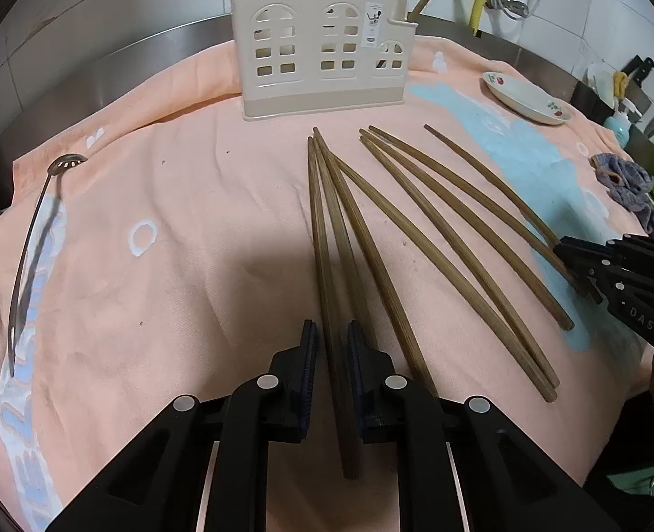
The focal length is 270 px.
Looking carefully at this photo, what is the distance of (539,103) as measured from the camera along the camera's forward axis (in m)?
0.340

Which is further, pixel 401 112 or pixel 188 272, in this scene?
pixel 401 112

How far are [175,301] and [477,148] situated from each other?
0.961 feet

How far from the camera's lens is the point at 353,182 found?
0.189m

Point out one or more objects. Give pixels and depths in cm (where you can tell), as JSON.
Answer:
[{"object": "peach towel", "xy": [174, 221], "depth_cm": 16.1}, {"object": "floral dish", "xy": [527, 97], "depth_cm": 35.2}, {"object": "grey cloth", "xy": [627, 186]}, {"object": "slotted metal spoon", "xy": [65, 162]}, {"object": "chopstick", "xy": [324, 257], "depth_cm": 14.9}]

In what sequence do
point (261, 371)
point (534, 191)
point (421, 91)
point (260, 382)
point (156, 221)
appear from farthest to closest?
1. point (421, 91)
2. point (534, 191)
3. point (156, 221)
4. point (261, 371)
5. point (260, 382)

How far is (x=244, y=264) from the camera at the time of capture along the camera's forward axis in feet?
0.478

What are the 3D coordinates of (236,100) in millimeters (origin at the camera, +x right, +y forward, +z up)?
(-111, 275, 199)

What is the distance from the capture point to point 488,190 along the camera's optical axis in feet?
0.631

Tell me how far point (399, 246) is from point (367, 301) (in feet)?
0.136

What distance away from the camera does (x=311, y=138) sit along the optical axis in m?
0.218

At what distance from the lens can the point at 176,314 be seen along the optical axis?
0.126m

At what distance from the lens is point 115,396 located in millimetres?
98

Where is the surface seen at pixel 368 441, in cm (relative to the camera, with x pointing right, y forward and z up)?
(1.2, 6.7, -5.1)

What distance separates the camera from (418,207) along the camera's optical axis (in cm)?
17.6

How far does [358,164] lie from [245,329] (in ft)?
0.484

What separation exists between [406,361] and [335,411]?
4.0 centimetres
